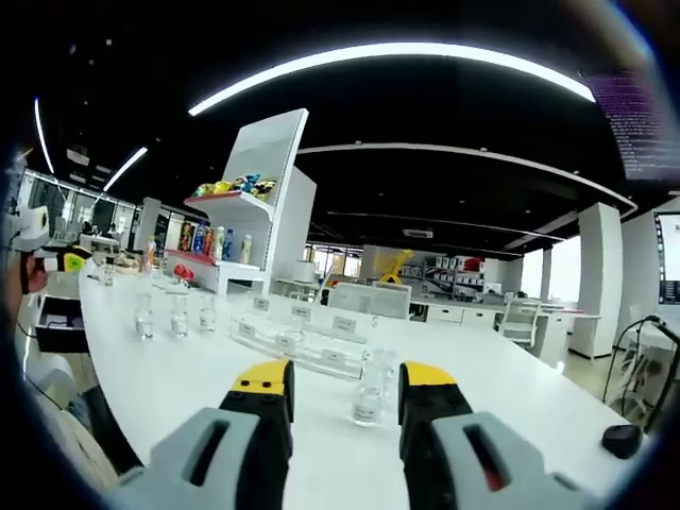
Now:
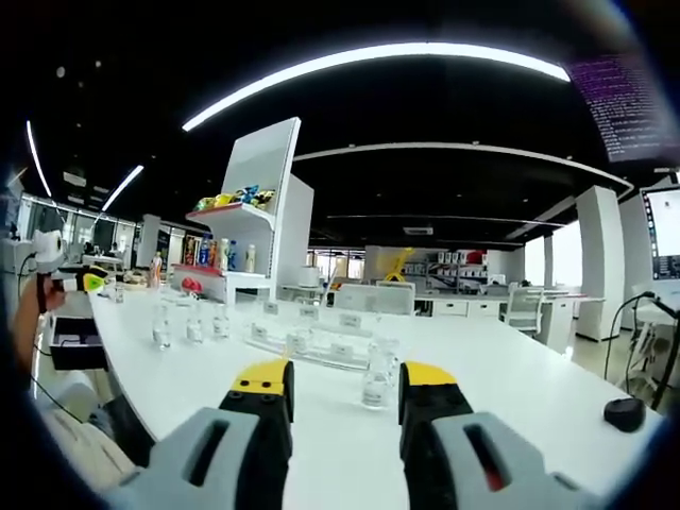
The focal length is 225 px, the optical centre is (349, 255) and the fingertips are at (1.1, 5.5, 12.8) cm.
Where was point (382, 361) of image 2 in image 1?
[376, 373]
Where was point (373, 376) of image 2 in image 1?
[366, 390]
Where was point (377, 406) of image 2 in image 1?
[369, 422]
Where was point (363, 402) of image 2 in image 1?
[354, 417]
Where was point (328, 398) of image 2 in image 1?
[318, 409]
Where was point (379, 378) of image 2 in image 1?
[372, 392]
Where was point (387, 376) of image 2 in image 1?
[381, 390]
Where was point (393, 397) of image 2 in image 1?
[386, 411]
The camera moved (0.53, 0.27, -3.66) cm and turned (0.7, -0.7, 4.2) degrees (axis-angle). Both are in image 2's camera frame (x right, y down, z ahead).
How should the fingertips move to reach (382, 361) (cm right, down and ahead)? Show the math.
In image 1: (376, 373)
Lens distortion: too large to triangulate
Estimated depth ≈ 30.3 cm
Right of the camera ≈ 4.9 cm
Down from the camera ≈ 15.6 cm
Offset = (right, down, depth) - fingertips = (4.9, 15.6, 30.3) - (1.1, 5.5, 12.8) = (3.8, 10.1, 17.5) cm
Between the fingers? no
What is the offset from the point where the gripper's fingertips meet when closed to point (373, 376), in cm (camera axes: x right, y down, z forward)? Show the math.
In image 1: (366, 390)
Lens distortion: too large to triangulate
Estimated depth ≈ 29.0 cm
Right of the camera ≈ 3.5 cm
Down from the camera ≈ 17.5 cm
Offset = (right, down, depth) - fingertips = (3.5, 17.5, 29.0) - (1.1, 5.5, 12.8) = (2.4, 12.0, 16.2) cm
Between the fingers? no
